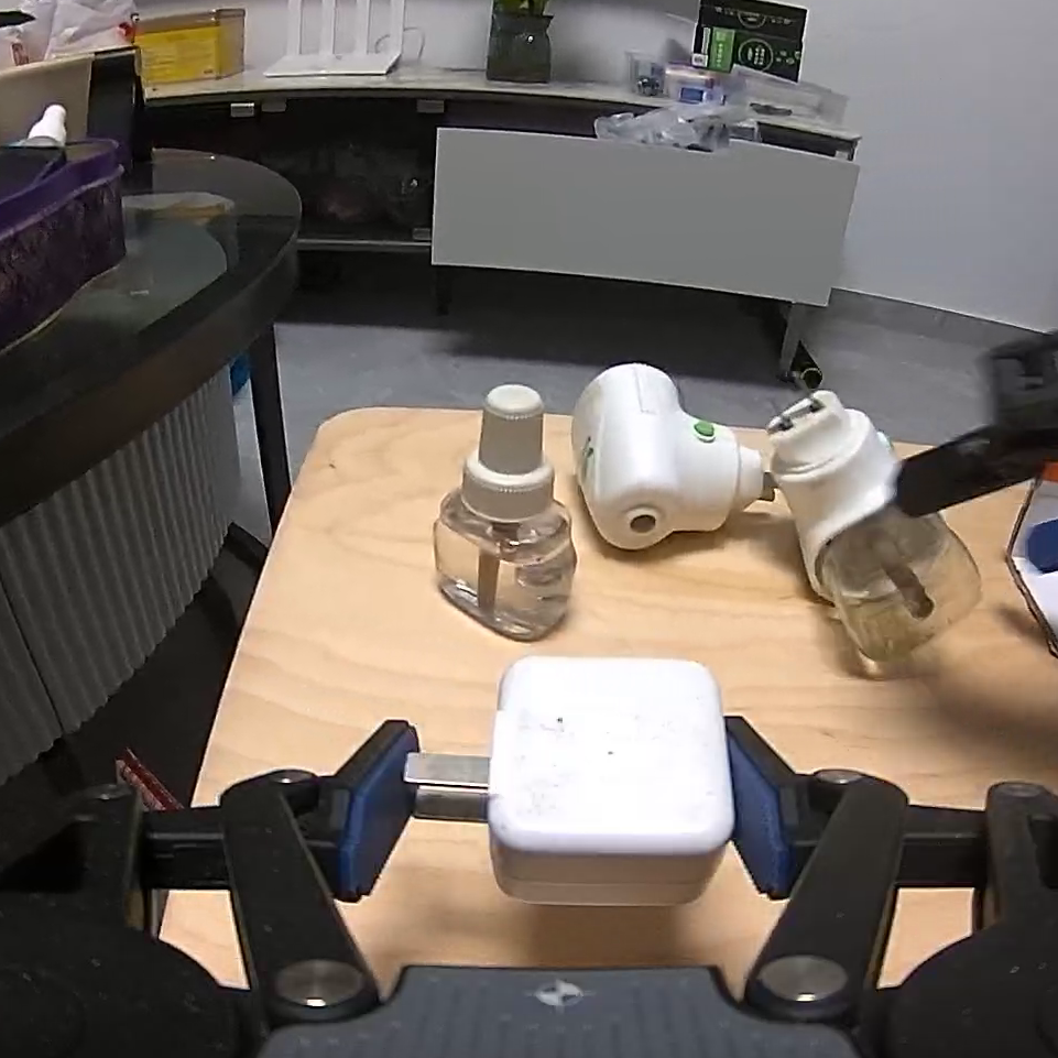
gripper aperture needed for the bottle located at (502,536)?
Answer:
3.9 cm.
